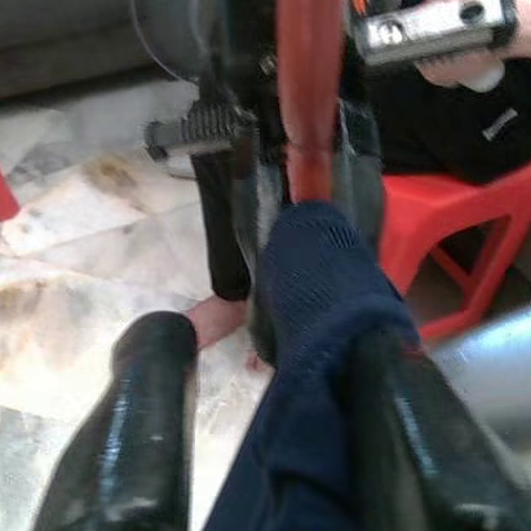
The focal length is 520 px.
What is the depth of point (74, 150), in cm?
126.0
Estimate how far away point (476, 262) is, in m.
0.824
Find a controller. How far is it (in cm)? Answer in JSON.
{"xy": [448, 23], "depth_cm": 13.7}
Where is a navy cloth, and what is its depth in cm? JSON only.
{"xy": [319, 315], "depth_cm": 8.6}
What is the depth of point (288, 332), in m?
0.090
